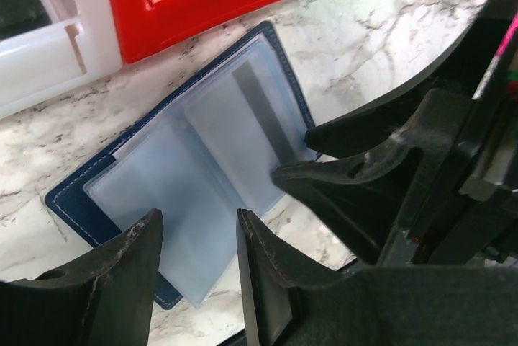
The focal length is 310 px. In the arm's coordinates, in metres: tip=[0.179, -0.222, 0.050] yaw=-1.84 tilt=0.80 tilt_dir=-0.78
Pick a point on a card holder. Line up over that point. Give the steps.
Card holder: at (188, 165)
Spot straight below the gripper: (180, 201)
Error right in the image ≈ 0.006 m
Error up in the image ≈ 0.019 m
Image right, in the arm's axes = (cos(yaw), sin(yaw)) = (cos(-1.84), sin(-1.84)) = (-0.266, -0.964)
Image up, in the arm's axes = (-sin(yaw), cos(yaw)) = (0.964, -0.266)
Move = error right · image right + error up · image up = 0.006 · (-0.266, -0.964) + 0.019 · (0.964, -0.266) = (0.017, -0.011) m
Goal = tip + move = (0.179, -0.222) + (0.017, -0.011) = (0.196, -0.233) m
Length of the move = √(0.017² + (-0.011)²) = 0.02025 m
Lined up before moving (within 0.02 m)? 0.02025 ≥ 0.02, so no
